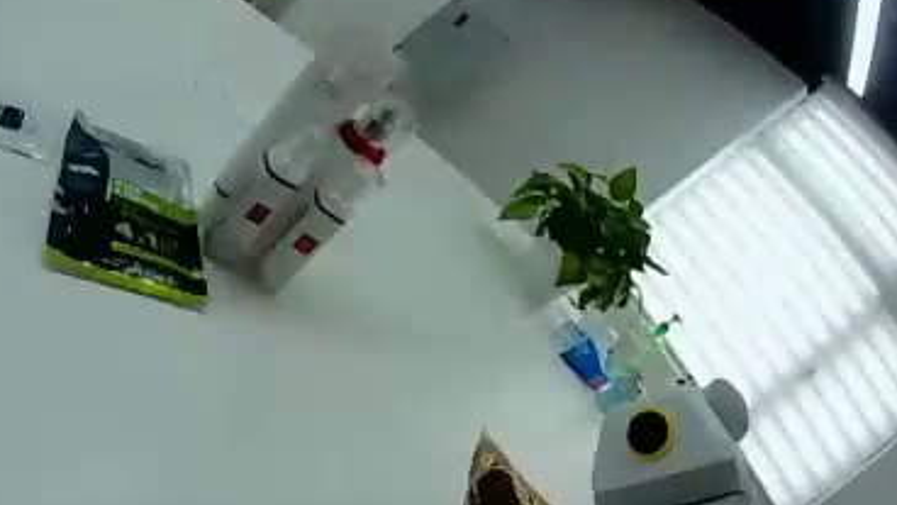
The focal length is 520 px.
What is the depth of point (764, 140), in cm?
235.2
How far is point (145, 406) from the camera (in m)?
0.210
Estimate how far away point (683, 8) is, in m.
2.611
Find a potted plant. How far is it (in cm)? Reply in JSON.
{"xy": [586, 211], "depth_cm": 109.4}
